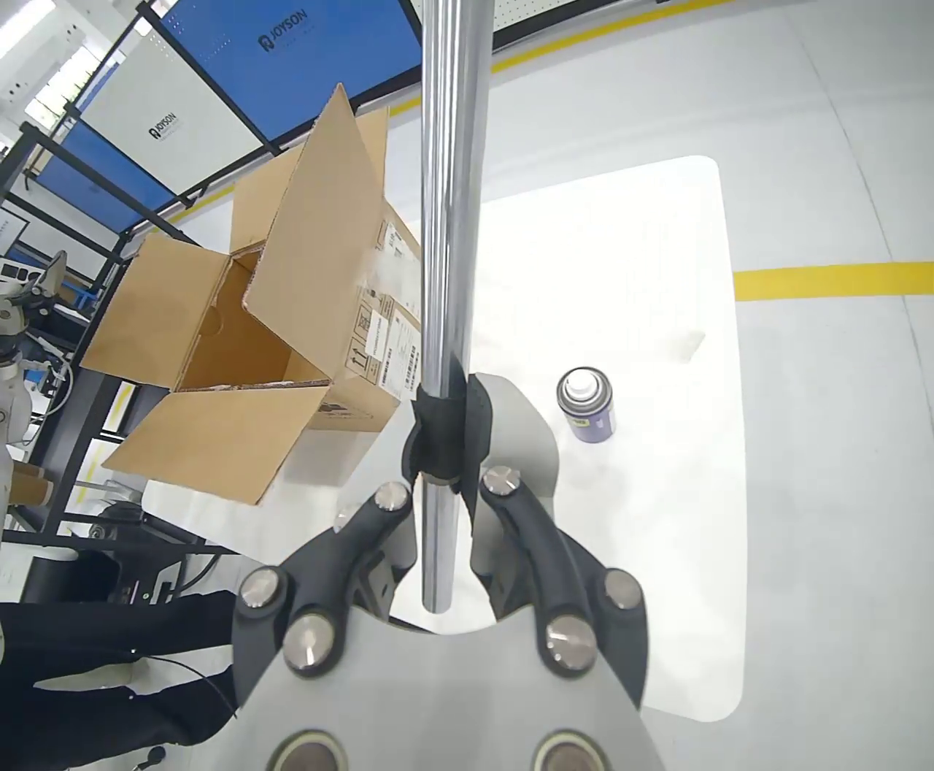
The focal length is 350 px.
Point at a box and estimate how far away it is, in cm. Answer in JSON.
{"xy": [341, 354], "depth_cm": 33.4}
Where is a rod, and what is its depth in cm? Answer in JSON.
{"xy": [458, 28], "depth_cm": 6.9}
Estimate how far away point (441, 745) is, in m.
0.05
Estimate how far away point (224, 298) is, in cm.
52.1
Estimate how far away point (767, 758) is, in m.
0.57
